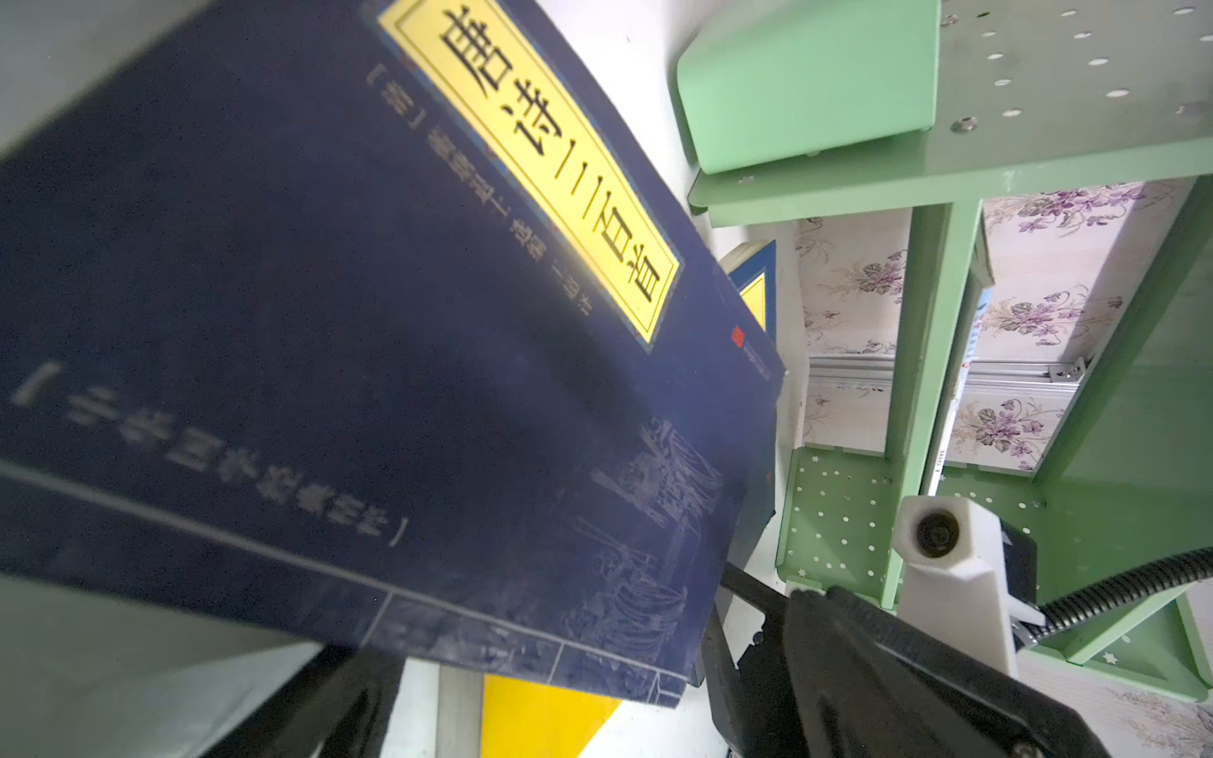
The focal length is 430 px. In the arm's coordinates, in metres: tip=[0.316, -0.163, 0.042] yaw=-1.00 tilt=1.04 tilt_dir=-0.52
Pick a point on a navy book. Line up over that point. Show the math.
Navy book: at (393, 372)
Where the gripper would land: (548, 601)
Gap right in the picture ≈ -0.033 m
Gap up in the picture ≈ 0.052 m
Picture right, in the arm's axes = (cos(yaw), sin(yaw)) = (cos(-1.00), sin(-1.00)) = (0.540, -0.841)
Picture up, in the arm's axes = (-sin(yaw), cos(yaw)) = (0.841, 0.540)
Move = gap right * picture right + gap up * picture up = -0.033 * (0.540, -0.841) + 0.052 * (0.841, 0.540) = (0.026, 0.056) m
Goal = tip + move = (0.316, -0.163) + (0.026, 0.056) = (0.342, -0.107) m
Length of the move = sqrt(0.026^2 + 0.056^2) = 0.062 m
Lined up already (within 0.02 m)? 0.062 >= 0.02, so no
